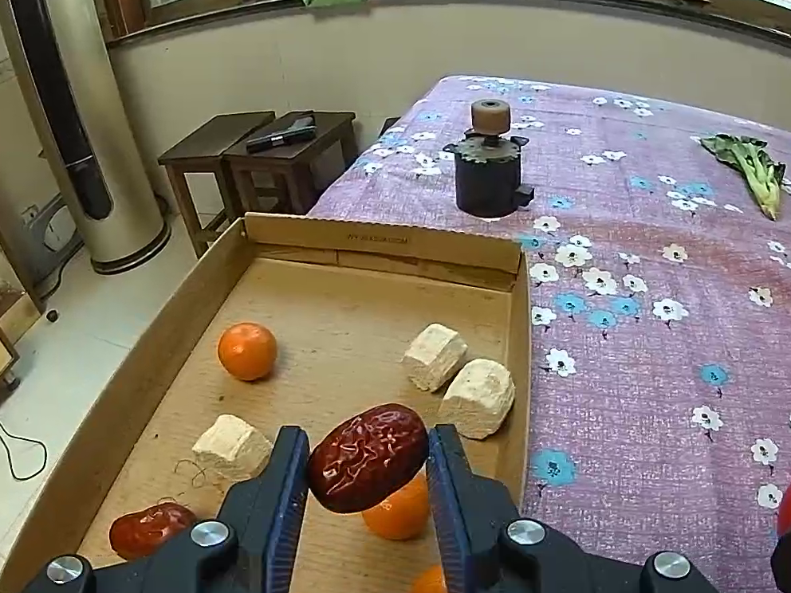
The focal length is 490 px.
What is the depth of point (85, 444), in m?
0.214
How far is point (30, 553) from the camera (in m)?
0.170
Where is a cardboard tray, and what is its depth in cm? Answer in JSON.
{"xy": [343, 296], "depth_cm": 33.0}
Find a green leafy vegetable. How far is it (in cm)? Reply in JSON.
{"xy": [746, 155], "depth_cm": 42.6}
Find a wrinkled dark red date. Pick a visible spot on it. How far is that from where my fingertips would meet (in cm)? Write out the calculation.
Where the fingertips would meet: at (364, 441), depth ≈ 13.1 cm
Wrinkled dark red date: at (370, 453), depth ≈ 11.0 cm
Ahead = object depth − fingertip depth = 11.0 − 13.1 = -2.1 cm
Right of the fingertips ≈ 0.1 cm
Down from the fingertips ≈ -0.2 cm
Total distance = √(ahead² + right² + down²) = √((-2.1)² + 0.1² + (-0.2)²) = 2.1 cm
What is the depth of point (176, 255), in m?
1.842
